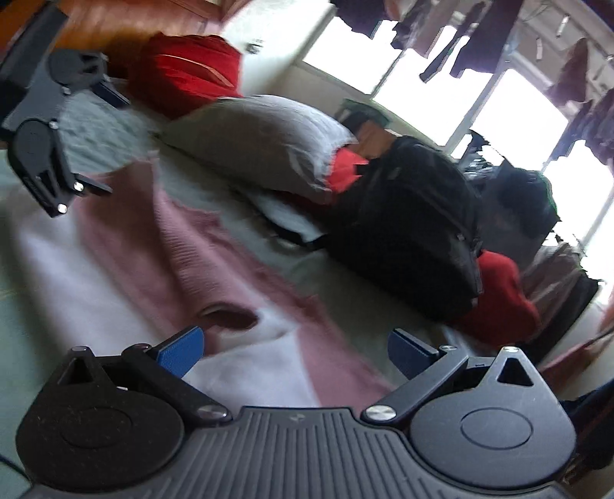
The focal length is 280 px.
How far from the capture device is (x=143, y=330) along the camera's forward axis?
0.691 feet

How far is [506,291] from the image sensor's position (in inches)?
24.62

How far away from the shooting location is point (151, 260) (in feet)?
0.853

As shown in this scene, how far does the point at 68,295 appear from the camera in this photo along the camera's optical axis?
0.604 feet

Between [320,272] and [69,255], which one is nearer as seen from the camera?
[69,255]

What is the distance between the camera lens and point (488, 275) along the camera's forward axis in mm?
648

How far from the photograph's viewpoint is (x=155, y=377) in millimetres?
67

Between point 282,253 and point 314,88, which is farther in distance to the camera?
point 314,88

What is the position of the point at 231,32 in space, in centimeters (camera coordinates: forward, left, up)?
(135.8, 42.4, 150.3)

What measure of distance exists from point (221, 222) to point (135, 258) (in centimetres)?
20.3

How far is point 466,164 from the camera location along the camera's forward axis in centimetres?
148.6

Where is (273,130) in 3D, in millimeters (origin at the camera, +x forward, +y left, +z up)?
(617, 56, 314)

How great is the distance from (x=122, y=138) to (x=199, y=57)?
67.4 cm

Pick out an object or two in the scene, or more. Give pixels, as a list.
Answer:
- sweater [215, 253]
- bright window [438, 99]

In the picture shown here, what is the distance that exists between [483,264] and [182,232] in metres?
0.741

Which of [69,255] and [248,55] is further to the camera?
[248,55]

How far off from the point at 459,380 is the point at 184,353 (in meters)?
0.102

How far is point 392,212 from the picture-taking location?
18.61 inches
